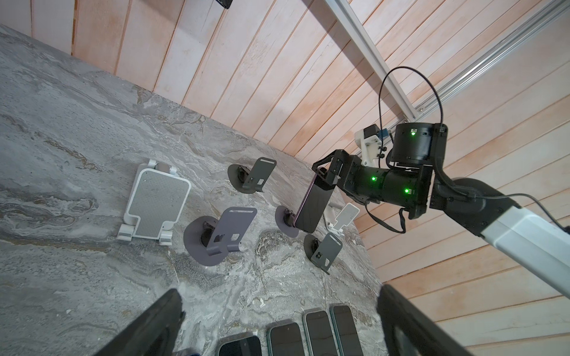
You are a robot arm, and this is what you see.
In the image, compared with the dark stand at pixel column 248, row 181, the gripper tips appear lower.
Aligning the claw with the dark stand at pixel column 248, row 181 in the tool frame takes 3 inches to the left and 4 inches down.
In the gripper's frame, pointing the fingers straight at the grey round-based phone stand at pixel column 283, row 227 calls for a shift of 1 inch to the right and 9 inches down.
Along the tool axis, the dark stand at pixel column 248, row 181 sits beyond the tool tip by 14 inches.
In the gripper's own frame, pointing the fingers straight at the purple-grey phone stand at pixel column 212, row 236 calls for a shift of 4 inches to the left and 4 inches down.
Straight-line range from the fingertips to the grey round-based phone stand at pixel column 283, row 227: 16 inches.
